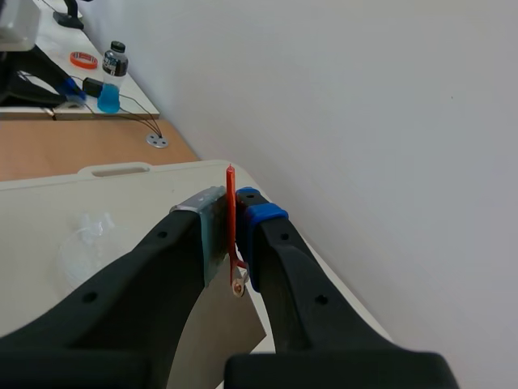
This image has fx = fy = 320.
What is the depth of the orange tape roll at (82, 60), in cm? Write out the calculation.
Actual size ~ 9.6 cm
Edges: (70, 60), (97, 60)
Size in the image = 97 - 70 = 27 px
Depth = focal length * actual size / size in the image = 320 * 9.6 / 27 = 113.8 cm
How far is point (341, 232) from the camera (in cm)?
74.4
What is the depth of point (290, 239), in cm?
9.1
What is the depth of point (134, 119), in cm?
108.2
